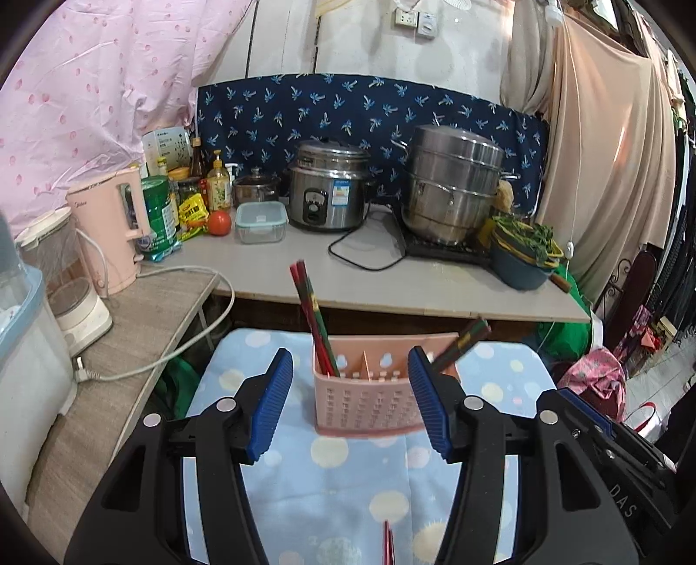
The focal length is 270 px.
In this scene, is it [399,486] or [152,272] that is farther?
[152,272]

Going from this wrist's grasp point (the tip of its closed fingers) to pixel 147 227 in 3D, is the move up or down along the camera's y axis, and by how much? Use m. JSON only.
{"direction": "up", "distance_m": 0.152}

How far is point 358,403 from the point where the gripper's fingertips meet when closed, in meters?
0.193

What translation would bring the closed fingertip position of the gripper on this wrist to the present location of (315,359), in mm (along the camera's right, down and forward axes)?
(-37, 51, 156)

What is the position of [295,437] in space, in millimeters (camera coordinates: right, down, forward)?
(-77, 222, 329)

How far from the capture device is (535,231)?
0.575 meters

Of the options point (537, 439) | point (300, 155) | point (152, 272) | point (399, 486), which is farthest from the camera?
point (300, 155)

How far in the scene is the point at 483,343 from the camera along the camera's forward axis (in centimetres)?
51.6

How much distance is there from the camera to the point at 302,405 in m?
0.376

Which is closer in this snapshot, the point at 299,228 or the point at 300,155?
the point at 300,155

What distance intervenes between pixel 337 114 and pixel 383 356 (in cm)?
87.1

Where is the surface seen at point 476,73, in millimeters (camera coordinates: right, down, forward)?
(549, -900, 793)

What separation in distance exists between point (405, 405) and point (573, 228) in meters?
1.164

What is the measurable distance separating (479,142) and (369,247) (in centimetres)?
42.6

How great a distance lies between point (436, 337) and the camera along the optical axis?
0.326 metres

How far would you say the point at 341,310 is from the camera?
59.1 cm

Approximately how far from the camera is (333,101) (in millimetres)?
809

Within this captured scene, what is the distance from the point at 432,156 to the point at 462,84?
24.23 inches

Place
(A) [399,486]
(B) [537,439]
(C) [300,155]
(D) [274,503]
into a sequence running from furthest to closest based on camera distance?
1. (C) [300,155]
2. (A) [399,486]
3. (D) [274,503]
4. (B) [537,439]

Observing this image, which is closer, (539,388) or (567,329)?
(539,388)

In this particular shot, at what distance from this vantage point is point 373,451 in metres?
0.319

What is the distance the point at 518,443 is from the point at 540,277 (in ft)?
2.458

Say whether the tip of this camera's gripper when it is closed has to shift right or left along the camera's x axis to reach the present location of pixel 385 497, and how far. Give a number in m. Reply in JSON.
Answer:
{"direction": "right", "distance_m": 0.047}

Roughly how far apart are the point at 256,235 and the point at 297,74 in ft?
2.088

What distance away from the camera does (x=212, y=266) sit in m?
0.601

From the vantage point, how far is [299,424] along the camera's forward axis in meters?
0.348

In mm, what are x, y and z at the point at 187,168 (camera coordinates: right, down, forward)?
(-600, -421, 795)
